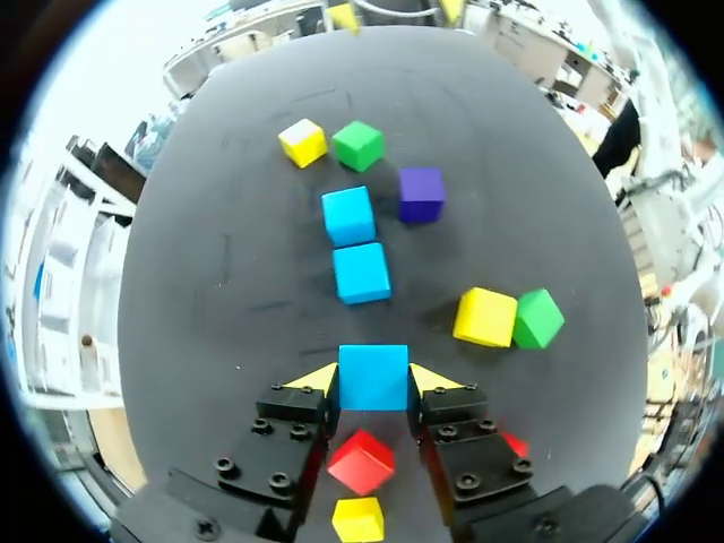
Farther one, the point at (x=455, y=196) or the point at (x=253, y=126)?
point at (x=253, y=126)
Need depth of the point at (x=525, y=201) from the camera. (in millimeters)
185
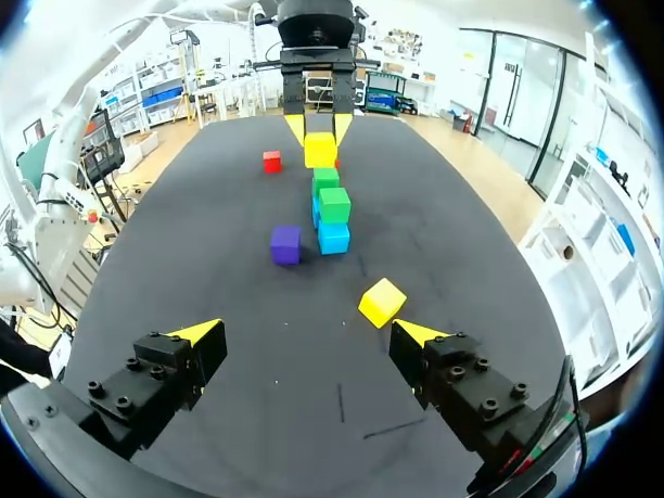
Farther one, the point at (x=157, y=145) or the point at (x=259, y=256)?
point at (x=157, y=145)
Need depth of the point at (x=398, y=160) from the camera. (in millimeters)
460
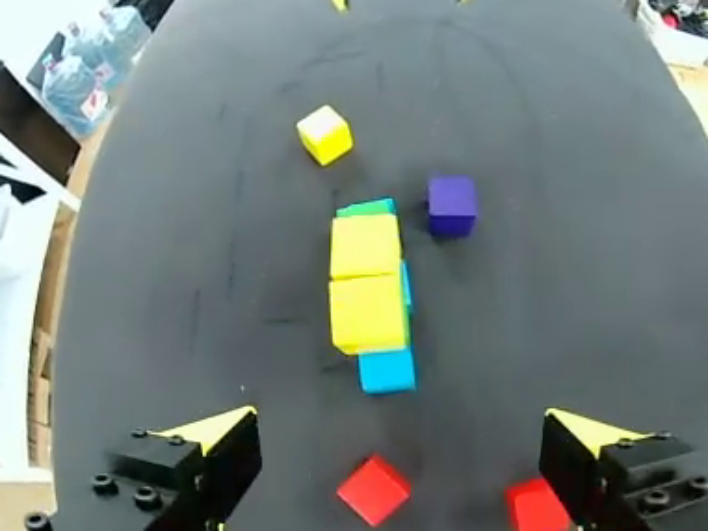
Farther one, the point at (x=409, y=58) or the point at (x=409, y=229)?
point at (x=409, y=58)
Need depth of the point at (x=158, y=355) from the camera. (in millimeters)
282
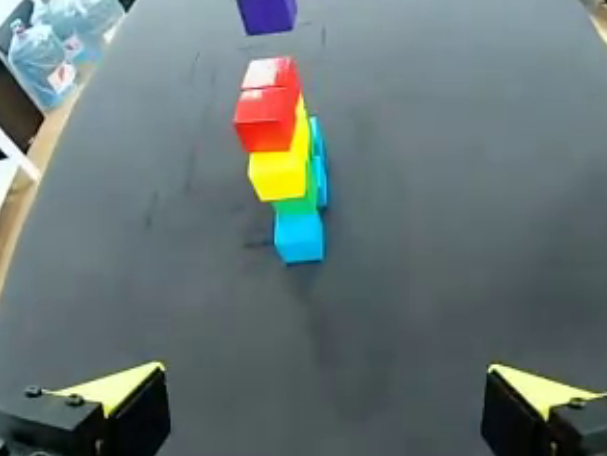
Farther one, the point at (x=196, y=146) or the point at (x=406, y=300)?
point at (x=196, y=146)
Need depth of the point at (x=358, y=257) from the camera. (in millimeters)
328
